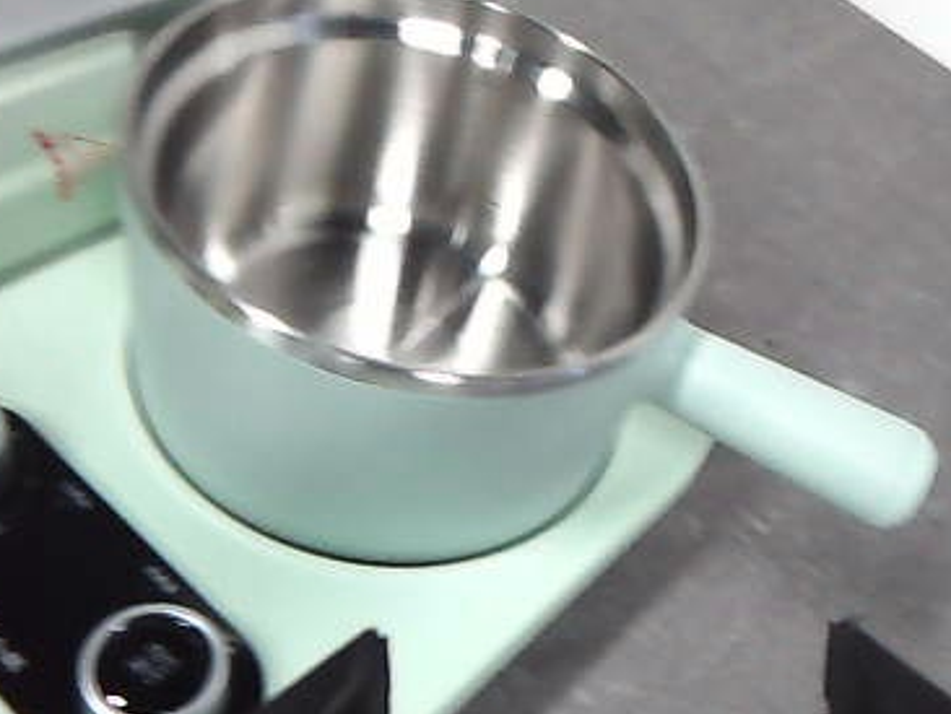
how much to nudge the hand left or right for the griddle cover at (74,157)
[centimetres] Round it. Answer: left 16 cm
